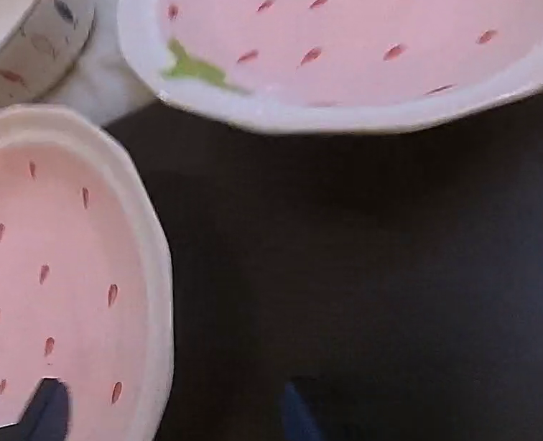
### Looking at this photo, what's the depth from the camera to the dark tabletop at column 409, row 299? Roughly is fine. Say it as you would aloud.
Thirteen centimetres

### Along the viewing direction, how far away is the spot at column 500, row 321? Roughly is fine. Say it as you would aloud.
Twelve centimetres

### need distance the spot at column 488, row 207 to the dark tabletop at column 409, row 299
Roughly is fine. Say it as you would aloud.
Four centimetres

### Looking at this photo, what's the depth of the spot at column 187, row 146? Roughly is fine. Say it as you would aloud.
Seventeen centimetres

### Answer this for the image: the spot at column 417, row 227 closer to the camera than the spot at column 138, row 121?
Yes

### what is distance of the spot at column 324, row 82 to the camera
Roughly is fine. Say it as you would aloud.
Fifteen centimetres

